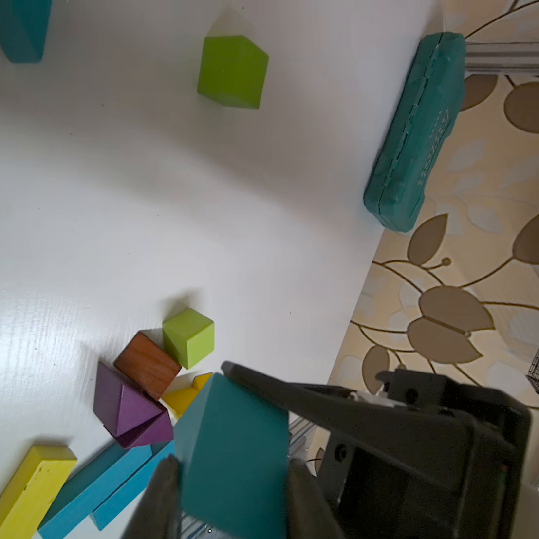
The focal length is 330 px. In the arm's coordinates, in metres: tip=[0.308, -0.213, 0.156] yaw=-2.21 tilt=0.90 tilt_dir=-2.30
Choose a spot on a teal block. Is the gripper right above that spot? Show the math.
Teal block: at (105, 473)
Going straight down, the gripper lands at: (21, 303)
Offset right in the image: about 0.011 m
Offset up in the image: about -0.145 m
Image right, in the arm's axes = (cos(yaw), sin(yaw)) = (cos(-2.21), sin(-2.21)) = (-0.597, -0.803)
Image up, in the arm's axes = (-sin(yaw), cos(yaw)) = (0.803, -0.597)
Move = offset right * image right + offset up * image up = 0.011 * (-0.597, -0.803) + (-0.145) * (0.803, -0.597) = (-0.123, 0.078) m
New position = tip + move = (0.308, -0.213) + (-0.123, 0.078) = (0.185, -0.135) m
Distance to move = sqrt((-0.123)^2 + 0.078^2) = 0.146 m
Lined up (within 0.02 m)? 0.146 >= 0.02, so no
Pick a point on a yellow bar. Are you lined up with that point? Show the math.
Yellow bar: at (11, 524)
Going straight down, the gripper lands at: (21, 303)
Offset right in the image: about -0.047 m
Offset up in the image: about -0.122 m
Image right, in the arm's axes = (cos(yaw), sin(yaw)) = (cos(-2.21), sin(-2.21)) = (-0.597, -0.803)
Image up, in the arm's axes = (-sin(yaw), cos(yaw)) = (0.803, -0.597)
Move = offset right * image right + offset up * image up = -0.047 * (-0.597, -0.803) + (-0.122) * (0.803, -0.597) = (-0.070, 0.111) m
New position = tip + move = (0.308, -0.213) + (-0.070, 0.111) = (0.238, -0.102) m
Distance to move = sqrt((-0.070)^2 + 0.111^2) = 0.131 m
Lined up (within 0.02 m)? 0.131 >= 0.02, so no
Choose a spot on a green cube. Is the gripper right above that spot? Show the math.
Green cube: at (235, 62)
Going straight down, the gripper lands at: (21, 303)
Offset right in the image: about 0.136 m
Offset up in the image: about 0.101 m
Image right, in the arm's axes = (cos(yaw), sin(yaw)) = (cos(-2.21), sin(-2.21)) = (-0.597, -0.803)
Image up, in the arm's axes = (-sin(yaw), cos(yaw)) = (0.803, -0.597)
Move = offset right * image right + offset up * image up = 0.136 * (-0.597, -0.803) + 0.101 * (0.803, -0.597) = (0.000, -0.170) m
New position = tip + move = (0.308, -0.213) + (0.000, -0.170) = (0.308, -0.383) m
Distance to move = sqrt(0.000^2 + (-0.170)^2) = 0.170 m
Lined up (within 0.02 m)? 0.170 >= 0.02, so no
